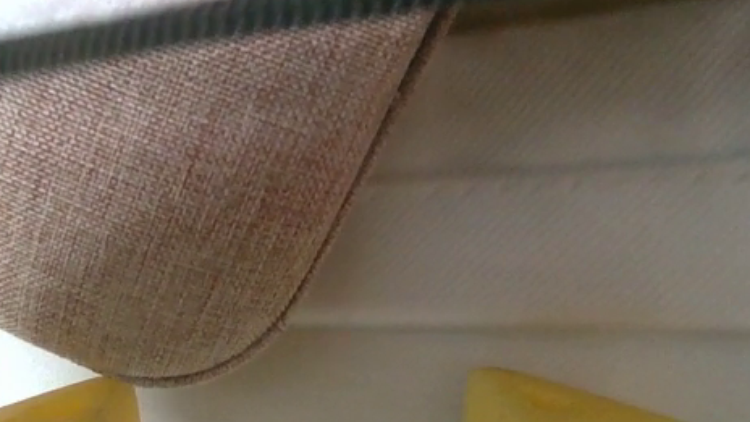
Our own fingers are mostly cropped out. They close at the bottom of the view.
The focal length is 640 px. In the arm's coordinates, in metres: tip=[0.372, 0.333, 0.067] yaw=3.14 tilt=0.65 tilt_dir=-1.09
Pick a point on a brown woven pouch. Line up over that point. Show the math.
Brown woven pouch: at (126, 214)
Where the gripper would land: (318, 391)
Gap right in the image ≈ -0.012 m
Gap up in the image ≈ 0.027 m
Image right, in the arm's axes = (cos(yaw), sin(yaw)) = (cos(3.14), sin(3.14)) = (-1.000, 0.002)
Image up, in the arm's axes = (-sin(yaw), cos(yaw)) = (-0.002, -1.000)
Move = gap right × image right + gap up × image up = -0.012 × (-1.000, 0.002) + 0.027 × (-0.002, -1.000) = (0.012, -0.027) m
Target = tip + move = (0.372, 0.333) + (0.012, -0.027) = (0.384, 0.306) m
Length of the move = √(0.012² + (-0.027)²) = 0.030 m
Lined up before the move (within 0.02 m)? 0.030 ≥ 0.02, so no
